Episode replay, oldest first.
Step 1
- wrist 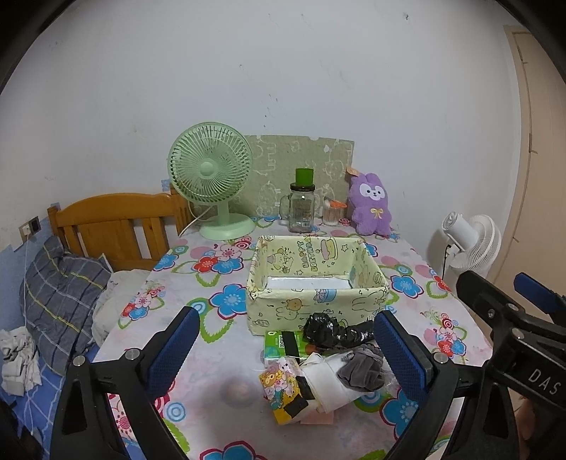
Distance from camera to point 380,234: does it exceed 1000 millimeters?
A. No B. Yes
A
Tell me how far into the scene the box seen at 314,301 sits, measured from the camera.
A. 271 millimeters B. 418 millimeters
A
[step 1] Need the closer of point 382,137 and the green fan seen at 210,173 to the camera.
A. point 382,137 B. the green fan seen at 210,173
B
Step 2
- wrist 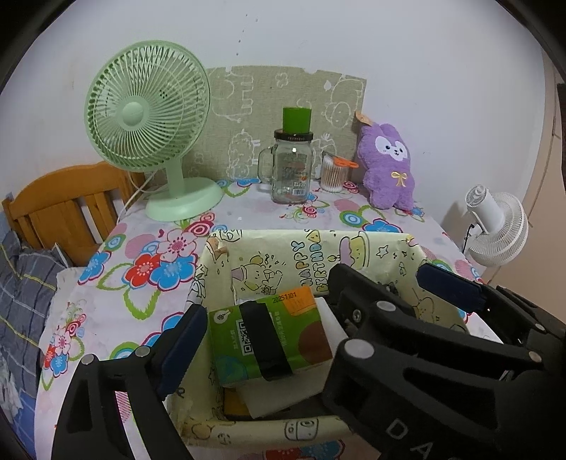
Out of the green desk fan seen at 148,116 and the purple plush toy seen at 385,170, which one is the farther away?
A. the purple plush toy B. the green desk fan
A
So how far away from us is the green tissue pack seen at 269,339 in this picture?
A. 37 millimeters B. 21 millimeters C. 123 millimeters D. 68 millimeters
C
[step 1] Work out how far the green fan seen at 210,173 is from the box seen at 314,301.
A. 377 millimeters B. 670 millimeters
A
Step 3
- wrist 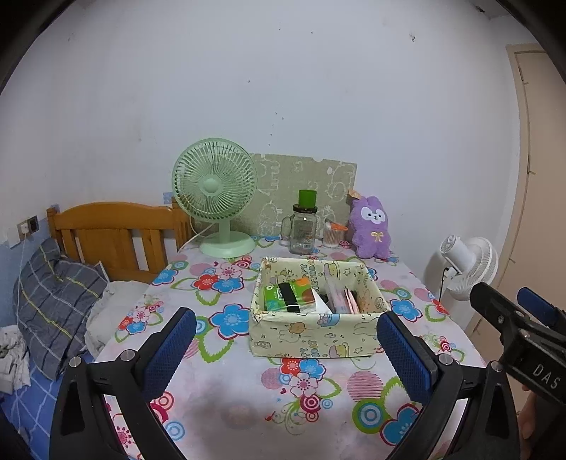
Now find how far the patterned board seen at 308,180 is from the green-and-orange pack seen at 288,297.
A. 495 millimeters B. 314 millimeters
A
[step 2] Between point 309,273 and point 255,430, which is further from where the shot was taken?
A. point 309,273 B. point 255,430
A
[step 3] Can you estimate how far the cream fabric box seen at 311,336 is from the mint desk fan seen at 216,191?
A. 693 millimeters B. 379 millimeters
B
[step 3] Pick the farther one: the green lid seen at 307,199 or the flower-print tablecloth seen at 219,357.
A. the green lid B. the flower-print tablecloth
A
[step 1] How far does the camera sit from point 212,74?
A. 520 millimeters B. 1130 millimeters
A
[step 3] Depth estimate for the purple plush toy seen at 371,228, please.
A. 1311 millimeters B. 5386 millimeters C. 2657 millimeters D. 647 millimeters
D
